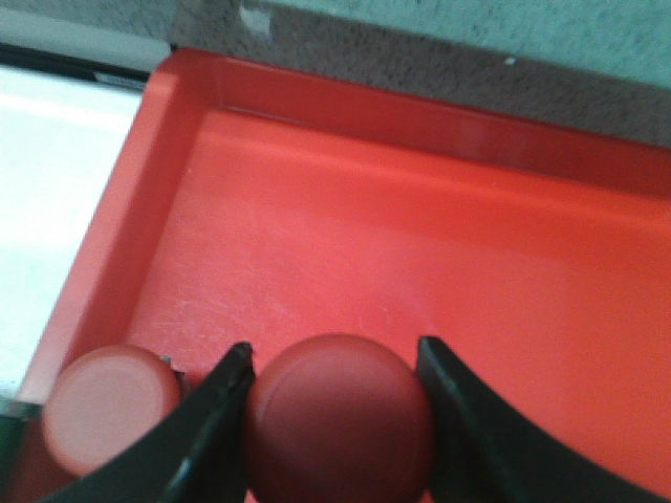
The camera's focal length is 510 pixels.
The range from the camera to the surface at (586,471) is 66 mm.
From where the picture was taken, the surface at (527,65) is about 225 mm away.
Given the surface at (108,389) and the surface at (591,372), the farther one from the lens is the surface at (591,372).
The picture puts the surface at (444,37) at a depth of 220 mm.
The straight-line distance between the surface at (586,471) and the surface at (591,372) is 224 mm.
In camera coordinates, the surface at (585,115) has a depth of 249 mm.
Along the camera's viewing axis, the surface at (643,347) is 273 mm out.
